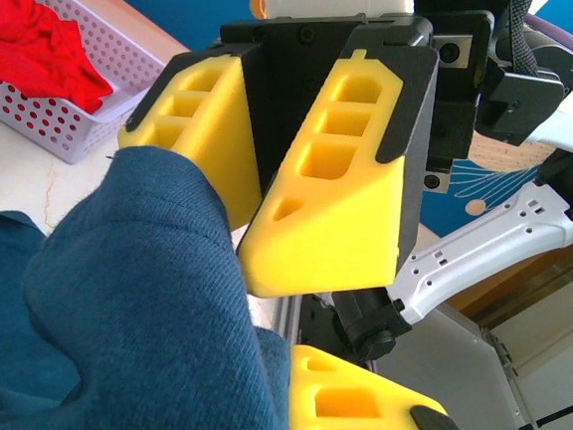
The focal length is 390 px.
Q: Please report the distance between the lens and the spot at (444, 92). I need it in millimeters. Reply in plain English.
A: From the viewpoint of this photo, the spot at (444, 92) is 130 mm away.
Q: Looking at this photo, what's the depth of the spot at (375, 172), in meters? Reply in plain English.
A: Measured from the camera, the spot at (375, 172) is 0.077 m away.
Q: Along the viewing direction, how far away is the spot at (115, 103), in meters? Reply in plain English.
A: From the viewpoint of this photo, the spot at (115, 103) is 0.620 m away.
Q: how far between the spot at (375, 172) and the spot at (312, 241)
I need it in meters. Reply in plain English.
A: The estimated distance from the spot at (312, 241) to the spot at (375, 172) is 0.018 m.
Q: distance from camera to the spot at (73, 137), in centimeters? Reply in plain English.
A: Looking through the camera, the spot at (73, 137) is about 45.2 cm away.
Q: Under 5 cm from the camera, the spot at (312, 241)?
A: no
